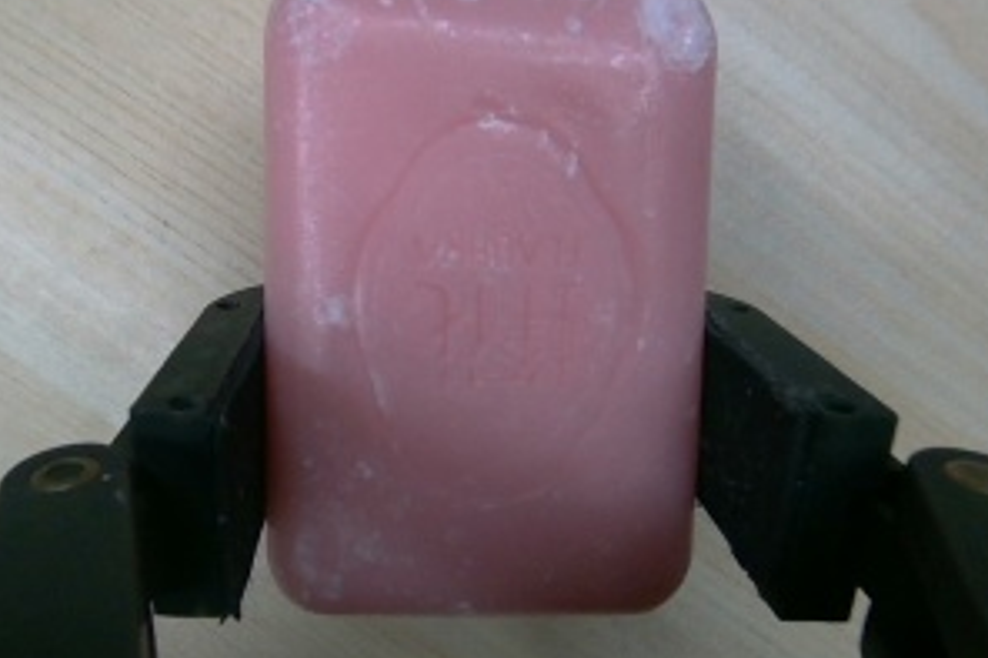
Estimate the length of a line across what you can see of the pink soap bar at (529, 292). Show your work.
True span ≈ 4.9 cm
Edges: (268, 292), (702, 292)
Span in pixels = 702 − 268 = 434 px
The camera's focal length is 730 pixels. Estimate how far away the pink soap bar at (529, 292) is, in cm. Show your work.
Distance from the camera = focal length × true span / span in pixels = 730 × 4.9 / 434 = 8.2 cm
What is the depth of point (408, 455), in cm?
8.2
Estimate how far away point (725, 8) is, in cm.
11.9
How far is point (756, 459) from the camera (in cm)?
7.6
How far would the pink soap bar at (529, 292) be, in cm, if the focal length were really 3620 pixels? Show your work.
Distance from the camera = focal length × true span / span in pixels = 3620 × 4.9 / 434 = 40.9 cm
